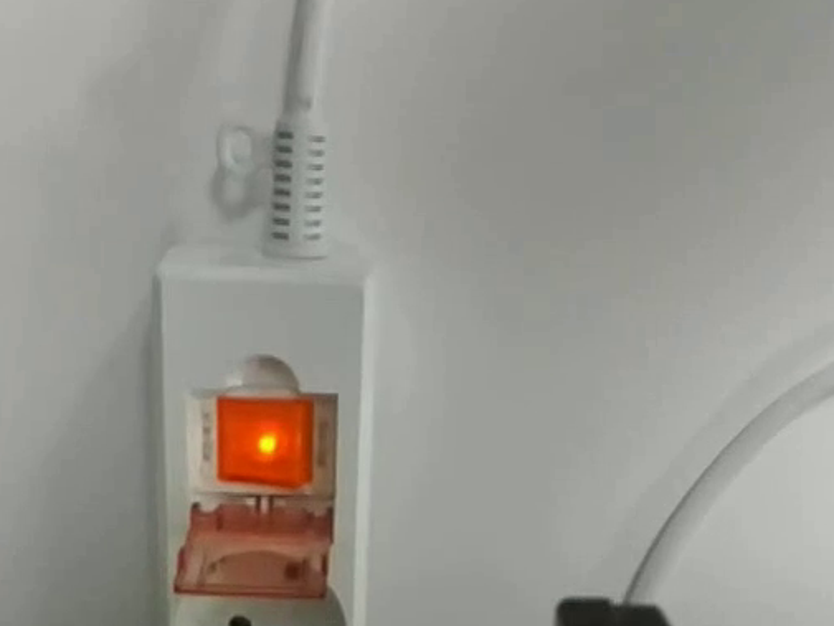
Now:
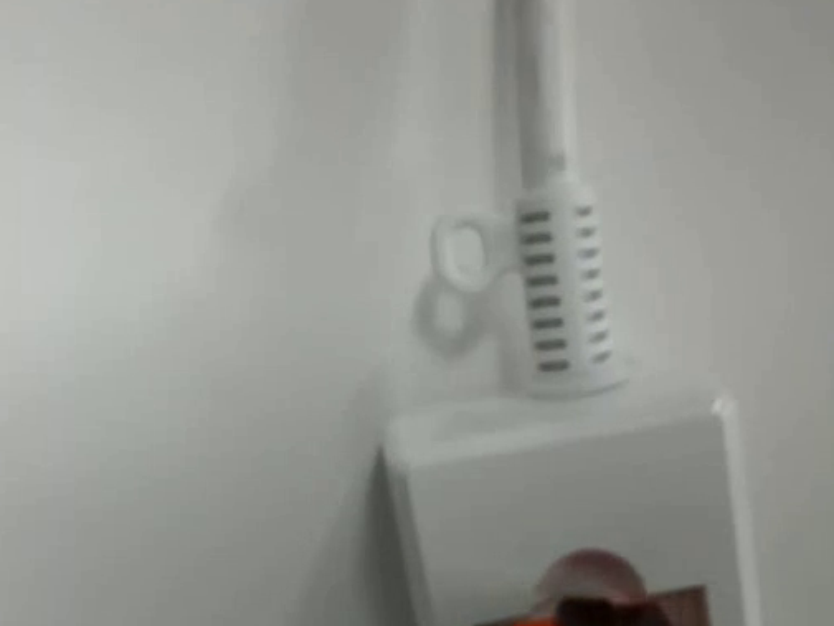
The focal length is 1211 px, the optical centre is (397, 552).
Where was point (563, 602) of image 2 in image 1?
[253, 389]
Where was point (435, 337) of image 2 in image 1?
[222, 203]
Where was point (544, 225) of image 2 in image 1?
[289, 141]
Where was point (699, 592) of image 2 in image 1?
[334, 398]
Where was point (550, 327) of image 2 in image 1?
[281, 210]
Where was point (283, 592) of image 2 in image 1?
[85, 356]
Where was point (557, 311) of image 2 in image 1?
[287, 200]
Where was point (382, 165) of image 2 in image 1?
[201, 78]
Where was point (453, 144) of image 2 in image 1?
[251, 75]
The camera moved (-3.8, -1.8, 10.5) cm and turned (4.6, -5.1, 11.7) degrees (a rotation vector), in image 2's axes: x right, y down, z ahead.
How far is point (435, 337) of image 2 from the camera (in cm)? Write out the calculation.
In image 1: (222, 203)
Lens distortion: small
Without the rotation = (222, 203) rotated by (-4.6, 5.1, -11.7) degrees = (277, 339)
Parallax in x = 277 - 435 = -158 px
Pixels from centre = 277 - 397 = -120 px
Depth = (focal length · move right - pixels from centre · move ahead) / parallax = (1211 · (-3.8) - (-120) · 10.5) / (-158) = (-4601.8 - (-1260)) / (-158) = -3341.8 / (-158) = 21.2 cm
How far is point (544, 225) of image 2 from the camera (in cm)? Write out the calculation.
In image 1: (289, 141)
Lens distortion: small
Without the rotation = (289, 141) rotated by (-4.6, 5.1, -11.7) degrees = (329, 267)
Parallax in x = 329 - 544 = -215 px
Pixels from centre = 329 - 397 = -68 px
Depth = (focal length · move right - pixels from centre · move ahead) / parallax = (1211 · (-3.8) - (-68) · 10.5) / (-215) = (-4601.8 - (-714)) / (-215) = -3887.8 / (-215) = 18.1 cm
